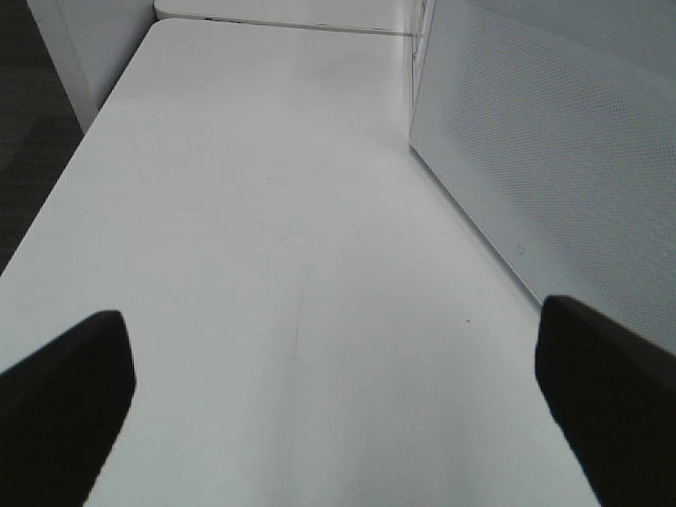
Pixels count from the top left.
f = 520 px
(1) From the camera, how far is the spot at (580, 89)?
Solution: Estimated at 0.32 m.
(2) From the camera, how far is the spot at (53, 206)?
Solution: Estimated at 0.48 m.
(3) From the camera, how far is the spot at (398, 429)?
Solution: Estimated at 0.36 m.
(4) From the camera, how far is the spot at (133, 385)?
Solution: Estimated at 0.12 m.
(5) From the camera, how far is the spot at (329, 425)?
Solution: Estimated at 0.36 m.
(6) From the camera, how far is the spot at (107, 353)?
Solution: Estimated at 0.11 m.
